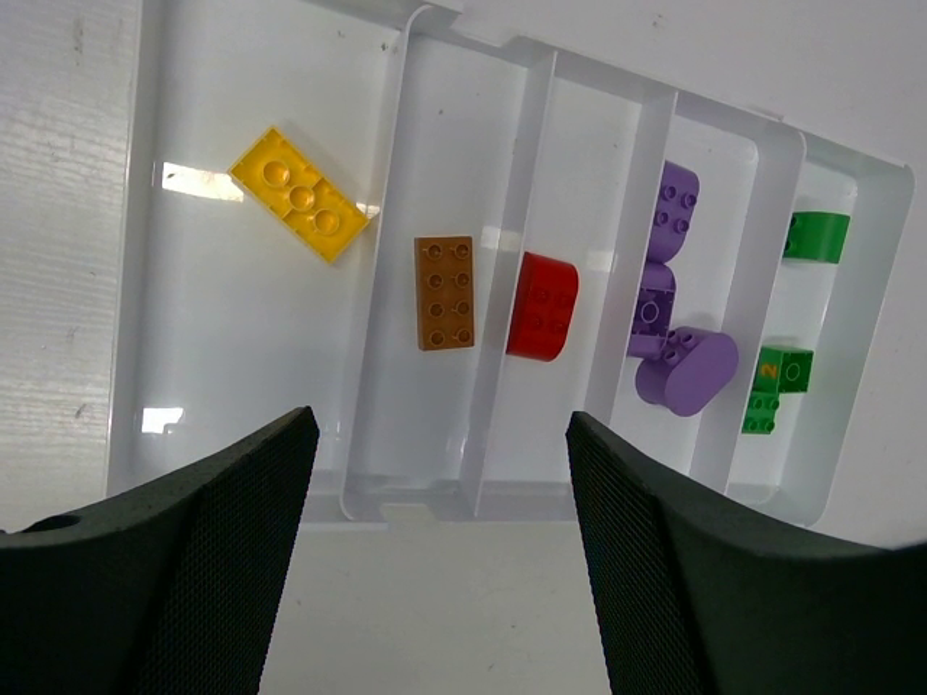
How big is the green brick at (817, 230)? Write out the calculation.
True size ≈ 3.1 cm
Endpoints: (814, 260), (819, 212)
Apparent size = √((819 - 814)² + (260 - 212)²) = 48 px
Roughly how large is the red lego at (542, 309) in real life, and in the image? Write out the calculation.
True size ≈ 6.0 cm
Endpoints: (532, 358), (554, 259)
Apparent size = √((554 - 532)² + (358 - 259)²) = 101 px
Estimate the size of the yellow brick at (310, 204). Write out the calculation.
True size ≈ 6.2 cm
Endpoints: (250, 149), (349, 240)
Apparent size = √((349 - 250)² + (240 - 149)²) = 134 px
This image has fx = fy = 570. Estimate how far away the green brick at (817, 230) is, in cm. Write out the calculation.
Distance from the camera = focal length × true size / apparent size = 570 × 3.1 / 48 = 36.8 cm
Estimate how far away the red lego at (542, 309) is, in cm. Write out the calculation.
Distance from the camera = focal length × true size / apparent size = 570 × 6.0 / 101 = 33.9 cm
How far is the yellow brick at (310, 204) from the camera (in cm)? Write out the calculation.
Distance from the camera = focal length × true size / apparent size = 570 × 6.2 / 134 = 26.4 cm
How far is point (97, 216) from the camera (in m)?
0.267
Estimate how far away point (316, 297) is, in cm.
30.6
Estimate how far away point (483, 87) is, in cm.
31.3
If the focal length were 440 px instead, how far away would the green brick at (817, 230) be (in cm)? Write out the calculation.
Distance from the camera = focal length × true size / apparent size = 440 × 3.1 / 48 = 28.4 cm
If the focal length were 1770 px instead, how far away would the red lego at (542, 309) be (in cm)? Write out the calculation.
Distance from the camera = focal length × true size / apparent size = 1770 × 6.0 / 101 = 105.1 cm
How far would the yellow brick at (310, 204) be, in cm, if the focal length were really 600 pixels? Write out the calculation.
Distance from the camera = focal length × true size / apparent size = 600 × 6.2 / 134 = 27.8 cm
